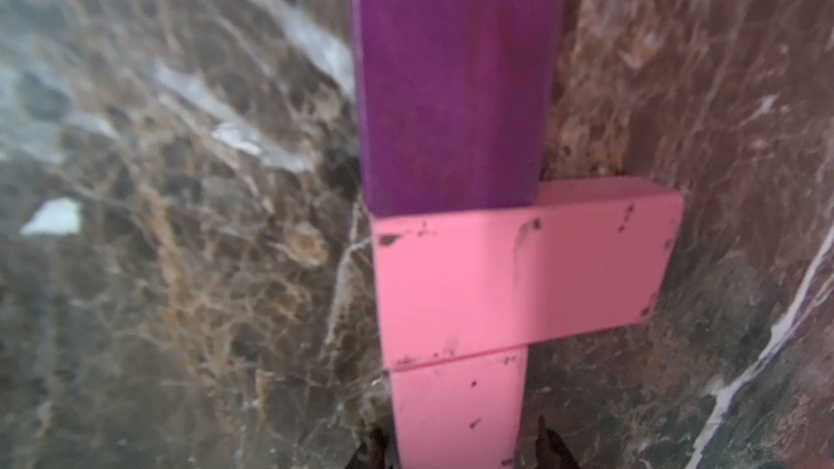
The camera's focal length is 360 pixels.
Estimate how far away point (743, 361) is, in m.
0.132
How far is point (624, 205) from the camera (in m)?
0.068
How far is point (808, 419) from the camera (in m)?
0.170
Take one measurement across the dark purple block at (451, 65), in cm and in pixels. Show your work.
Actual span ≈ 2.9 cm
Edge pixels: (356, 65), (554, 65)
Span in pixels = 554 - 356 = 198 px
